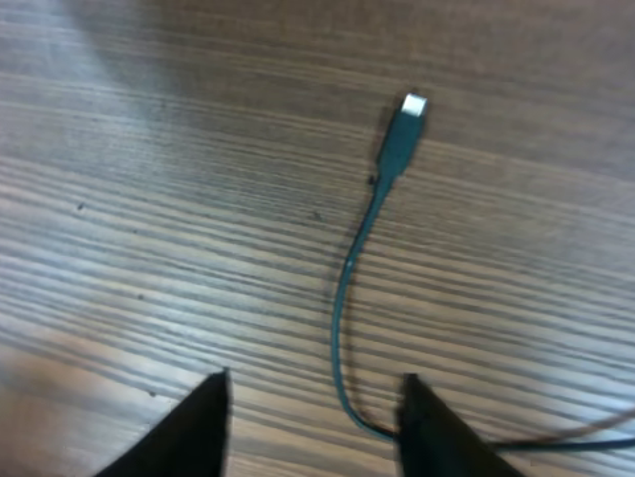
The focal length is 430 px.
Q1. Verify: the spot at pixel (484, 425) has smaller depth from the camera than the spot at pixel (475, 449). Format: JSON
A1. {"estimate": false}

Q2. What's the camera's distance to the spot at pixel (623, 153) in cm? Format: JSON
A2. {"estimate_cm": 16.0}

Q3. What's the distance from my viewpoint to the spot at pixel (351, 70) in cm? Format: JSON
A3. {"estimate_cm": 16.7}

